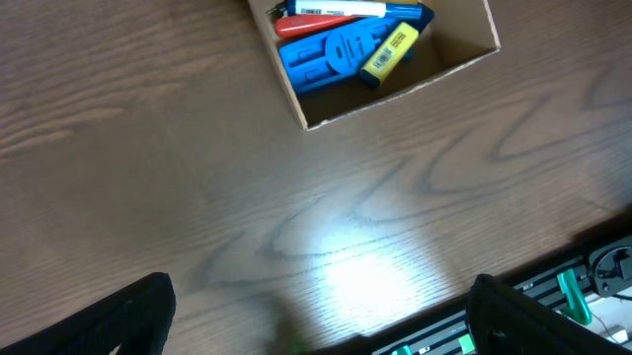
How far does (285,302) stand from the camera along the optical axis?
0.402 meters

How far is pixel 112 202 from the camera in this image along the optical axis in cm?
36.6

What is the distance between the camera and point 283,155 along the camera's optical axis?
14.86 inches

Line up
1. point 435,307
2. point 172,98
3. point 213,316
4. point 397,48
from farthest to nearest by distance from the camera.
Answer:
point 435,307 → point 213,316 → point 172,98 → point 397,48

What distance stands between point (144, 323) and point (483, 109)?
41.5cm

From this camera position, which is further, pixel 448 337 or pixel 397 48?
pixel 448 337

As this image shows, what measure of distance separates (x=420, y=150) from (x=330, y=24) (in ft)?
0.588

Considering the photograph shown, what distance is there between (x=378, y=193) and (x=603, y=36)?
0.340m

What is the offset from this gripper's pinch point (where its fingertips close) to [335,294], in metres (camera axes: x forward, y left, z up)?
(0.312, -0.022, -0.115)

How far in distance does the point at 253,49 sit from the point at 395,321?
1.252 ft

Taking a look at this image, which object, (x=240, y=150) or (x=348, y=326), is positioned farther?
(x=348, y=326)

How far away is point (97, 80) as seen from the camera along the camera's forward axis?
0.348 m

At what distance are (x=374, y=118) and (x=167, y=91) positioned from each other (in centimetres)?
23.8

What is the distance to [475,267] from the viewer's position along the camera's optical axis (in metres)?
0.420

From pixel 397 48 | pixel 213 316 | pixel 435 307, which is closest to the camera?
pixel 397 48

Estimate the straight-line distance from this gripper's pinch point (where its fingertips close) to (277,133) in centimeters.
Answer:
29.4

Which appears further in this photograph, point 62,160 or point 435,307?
point 435,307

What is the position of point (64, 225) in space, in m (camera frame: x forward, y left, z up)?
(0.365, 0.292, -0.055)

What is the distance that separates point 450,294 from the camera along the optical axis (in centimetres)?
42.2

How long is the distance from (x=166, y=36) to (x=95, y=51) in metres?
0.077

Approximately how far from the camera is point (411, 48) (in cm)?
37.1

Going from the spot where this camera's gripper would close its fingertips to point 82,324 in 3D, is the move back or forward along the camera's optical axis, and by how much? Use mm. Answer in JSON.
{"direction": "back", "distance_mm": 32}

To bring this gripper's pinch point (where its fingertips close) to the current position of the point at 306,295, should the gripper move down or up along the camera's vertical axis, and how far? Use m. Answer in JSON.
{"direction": "down", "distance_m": 0.115}

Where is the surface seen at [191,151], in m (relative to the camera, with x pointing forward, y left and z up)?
(0.367, 0.146, 0.030)

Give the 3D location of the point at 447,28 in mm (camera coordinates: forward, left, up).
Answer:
(343, -140, 162)

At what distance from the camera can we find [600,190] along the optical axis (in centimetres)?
42.2

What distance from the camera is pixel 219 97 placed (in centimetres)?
36.2
